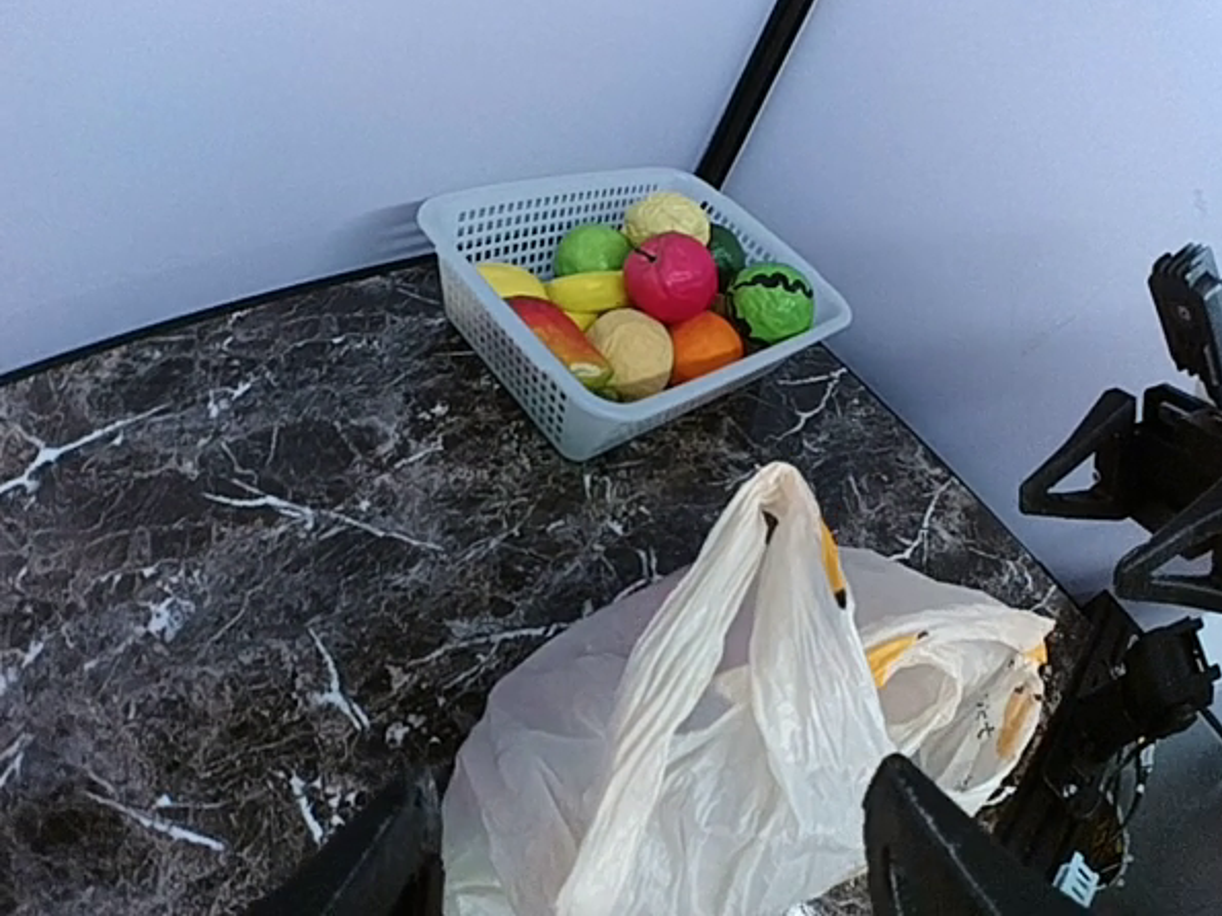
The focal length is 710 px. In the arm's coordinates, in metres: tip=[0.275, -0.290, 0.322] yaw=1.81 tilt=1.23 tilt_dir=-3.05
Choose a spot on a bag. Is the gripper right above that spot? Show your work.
Bag: pixel (740, 752)
Going straight down, the gripper lands: below the picture
Error right in the picture ≈ 0.059 m
Error up in the picture ≈ 0.039 m
Picture right, in the arm's axes = (cos(yaw), sin(yaw)) = (cos(1.81), sin(1.81)) = (-0.237, 0.972)
Picture up, in the arm's axes = (-sin(yaw), cos(yaw)) = (-0.972, -0.237)
Move = error right × picture right + error up × picture up = 0.059 × (-0.237, 0.972) + 0.039 × (-0.972, -0.237) = (-0.052, 0.048) m
Target = tip + move = (0.275, -0.290) + (-0.052, 0.048) = (0.223, -0.242) m
Distance to move = √((-0.052)² + 0.048²) = 0.071 m
Lined up (within 0.02 m)? 0.071 ≥ 0.02, so no
